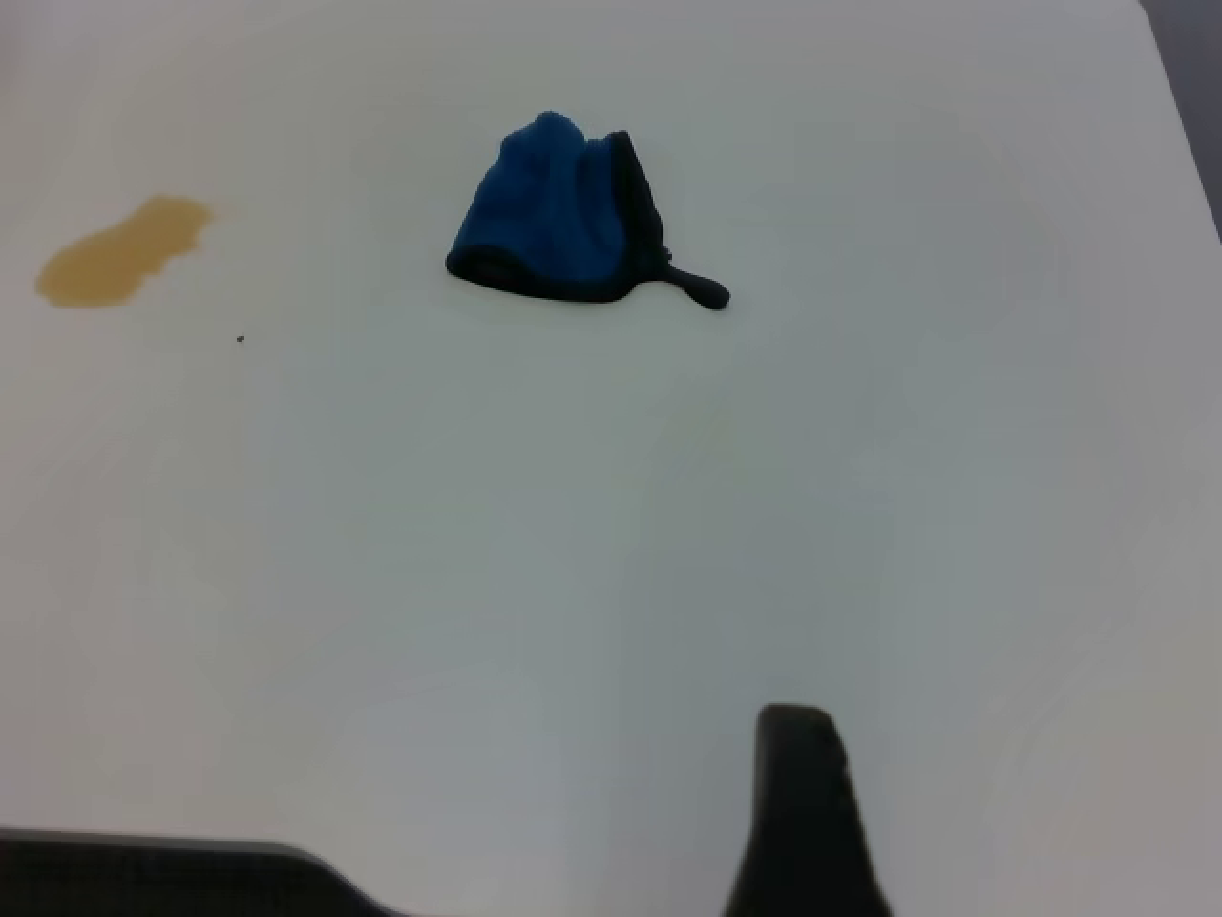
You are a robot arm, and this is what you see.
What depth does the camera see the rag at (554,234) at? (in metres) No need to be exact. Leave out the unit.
0.62

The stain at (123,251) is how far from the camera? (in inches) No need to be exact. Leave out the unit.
24

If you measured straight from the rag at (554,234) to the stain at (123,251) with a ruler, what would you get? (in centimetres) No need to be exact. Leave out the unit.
23

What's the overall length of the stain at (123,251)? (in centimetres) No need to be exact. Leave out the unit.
10

